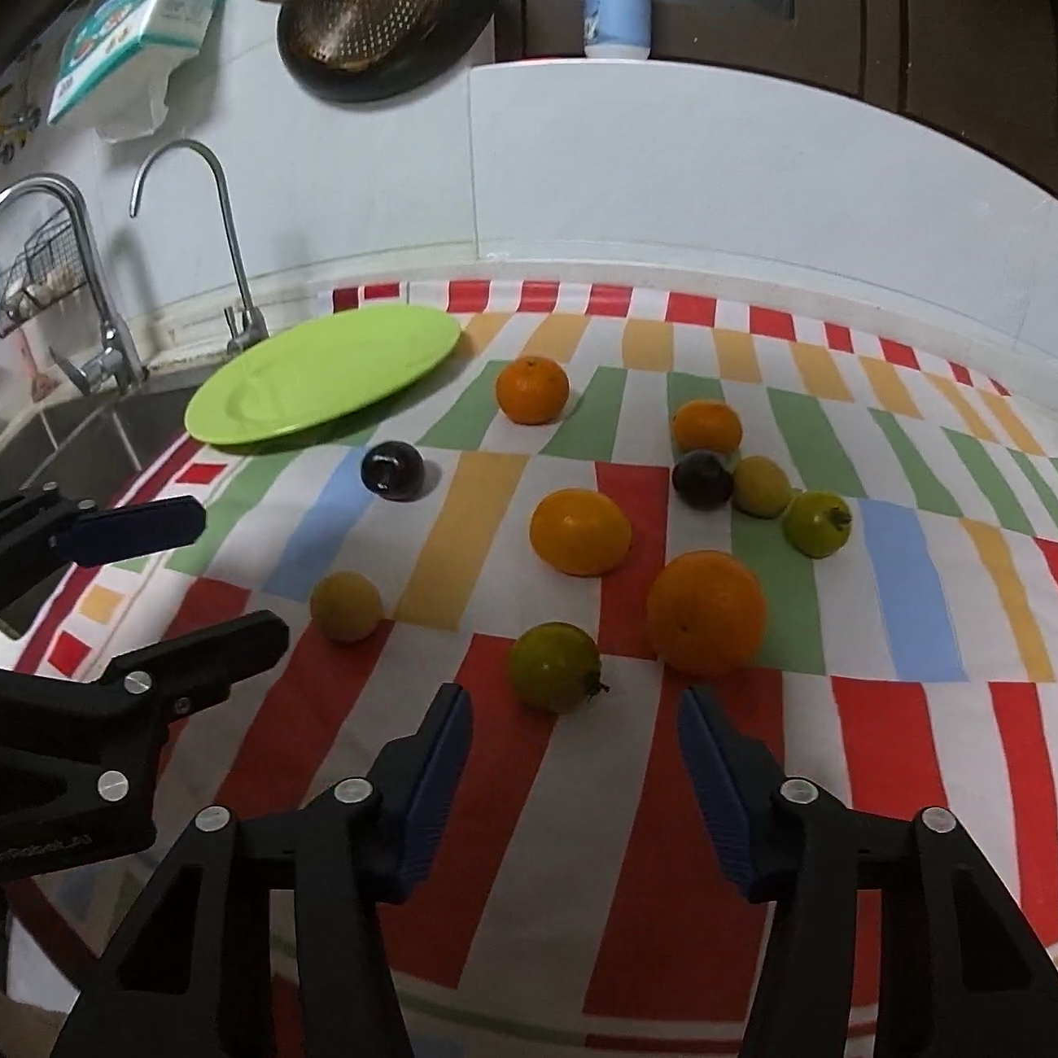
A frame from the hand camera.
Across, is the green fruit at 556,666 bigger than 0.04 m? No.
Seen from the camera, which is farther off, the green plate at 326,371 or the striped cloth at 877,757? The green plate.
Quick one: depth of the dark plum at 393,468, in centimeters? 21.4 cm.
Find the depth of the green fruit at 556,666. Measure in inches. 5.6 in.
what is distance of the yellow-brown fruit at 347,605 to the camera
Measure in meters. 0.162 m.
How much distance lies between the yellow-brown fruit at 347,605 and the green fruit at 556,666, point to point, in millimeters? 78 mm.
